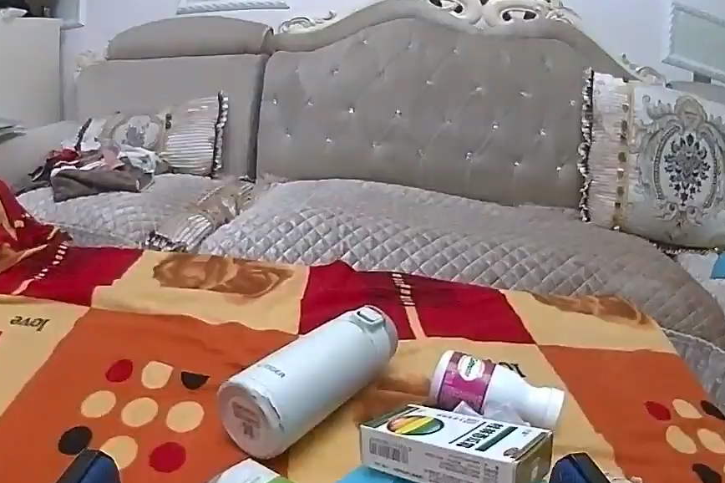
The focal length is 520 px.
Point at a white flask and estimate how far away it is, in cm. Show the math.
Position in the image: (292, 388)
Edges: (289, 343), (331, 412)
Apparent span = sqrt((331 - 289)^2 + (412 - 343)^2) = 81 px
Real span ≈ 5.9 cm
Depth = focal length * real span / apparent span = 520 * 5.9 / 81 = 37.9 cm
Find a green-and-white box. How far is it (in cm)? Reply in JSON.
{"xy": [468, 456], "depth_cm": 24.7}
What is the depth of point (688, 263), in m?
1.344
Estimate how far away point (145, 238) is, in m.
1.232
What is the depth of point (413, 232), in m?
1.214
